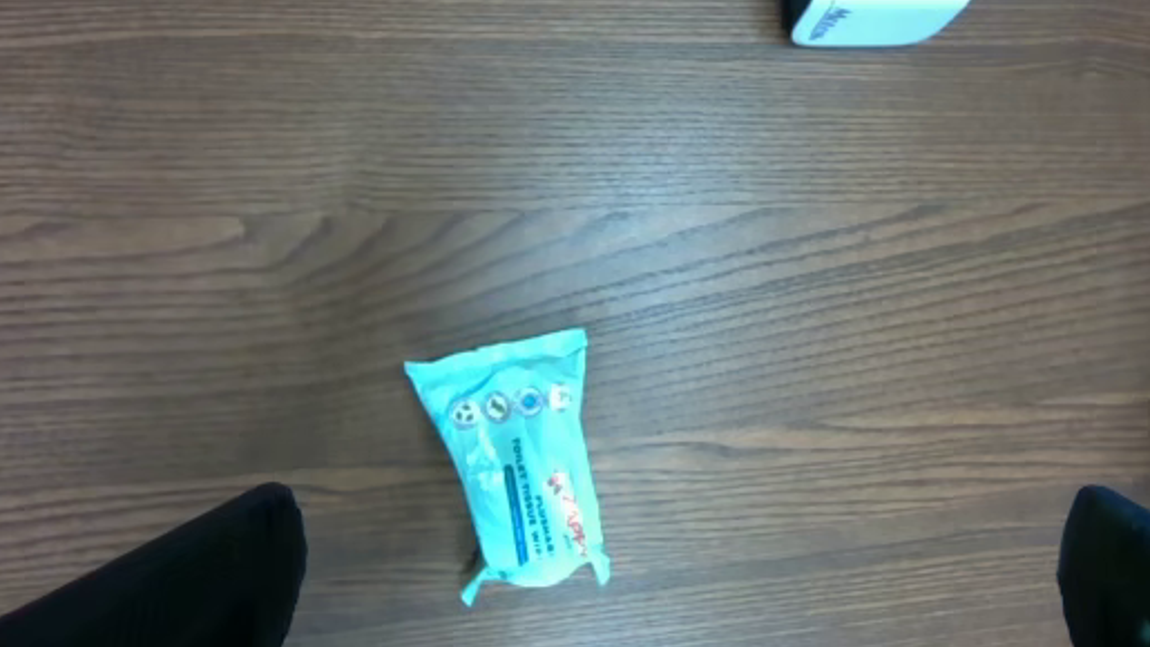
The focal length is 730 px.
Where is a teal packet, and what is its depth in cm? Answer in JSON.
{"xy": [501, 391], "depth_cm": 35.0}
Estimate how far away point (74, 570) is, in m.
0.327
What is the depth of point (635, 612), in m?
0.380
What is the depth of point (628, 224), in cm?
38.7
